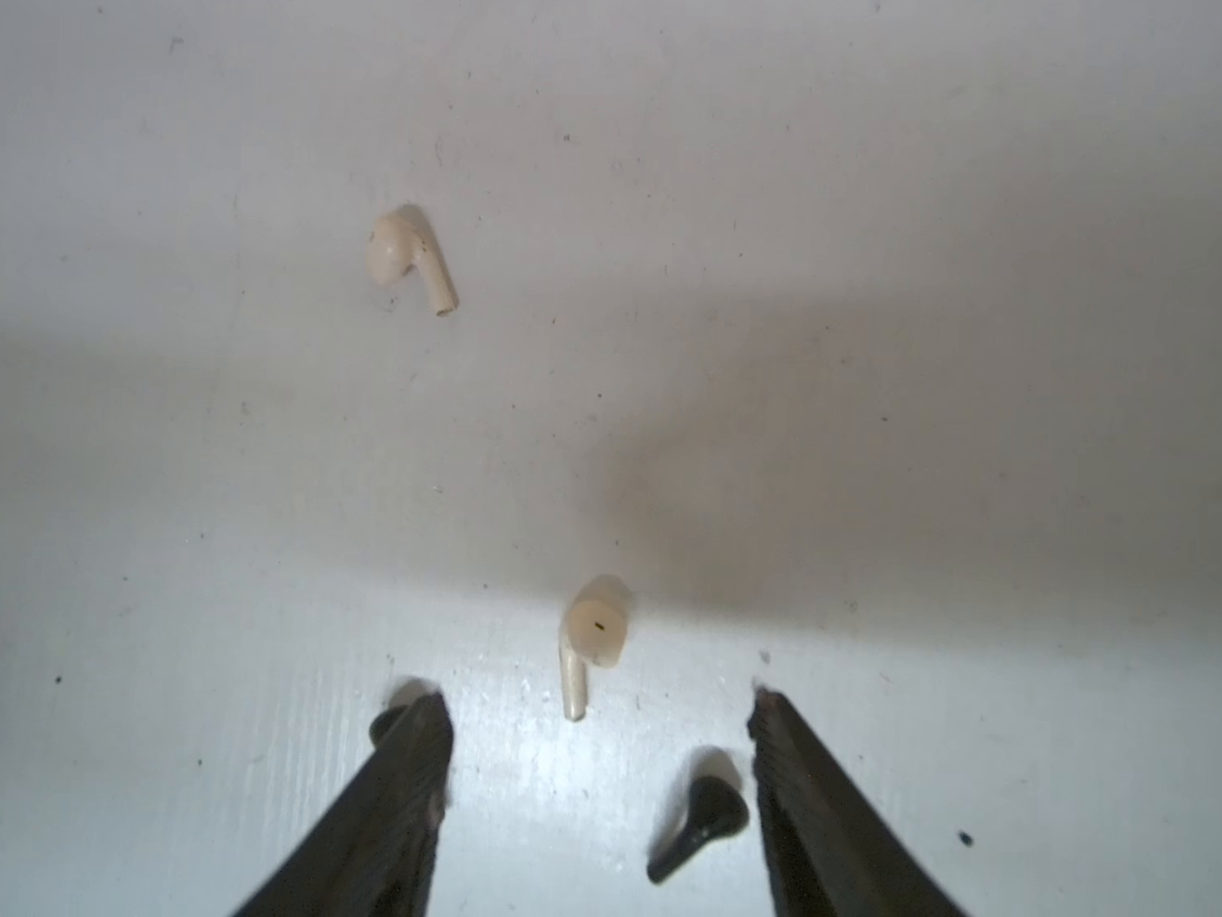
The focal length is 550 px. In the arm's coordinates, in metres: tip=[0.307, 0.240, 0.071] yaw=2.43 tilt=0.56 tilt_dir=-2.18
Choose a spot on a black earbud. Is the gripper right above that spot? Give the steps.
Black earbud: pixel (703, 819)
Going straight down, the gripper lands at: (606, 623)
Offset right in the image ≈ 0.025 m
Offset up in the image ≈ -0.046 m
Image right, in the arm's axes = (cos(yaw), sin(yaw)) = (cos(2.43), sin(2.43)) = (-0.757, 0.653)
Image up, in the arm's axes = (-sin(yaw), cos(yaw)) = (-0.653, -0.757)
Move = offset right · image right + offset up · image up = 0.025 · (-0.757, 0.653) + (-0.046) · (-0.653, -0.757) = (0.011, 0.051) m
New position = tip + move = (0.307, 0.240) + (0.011, 0.051) = (0.318, 0.291) m
Distance to move = √(0.011² + 0.051²) = 0.052 m
Lined up (within 0.02 m)? 0.052 ≥ 0.02, so no
